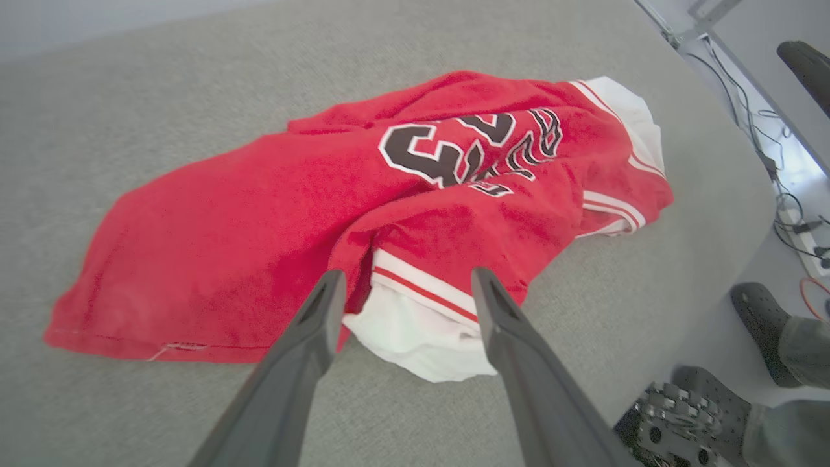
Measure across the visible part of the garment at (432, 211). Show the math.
Physical span: about 44.5 cm
Endpoints: (96, 233), (672, 196)
Span in the image = sqrt((672 - 96)^2 + (233 - 196)^2) = 577 px
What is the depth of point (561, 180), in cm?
22.4
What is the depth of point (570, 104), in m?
0.287
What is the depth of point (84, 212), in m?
0.189
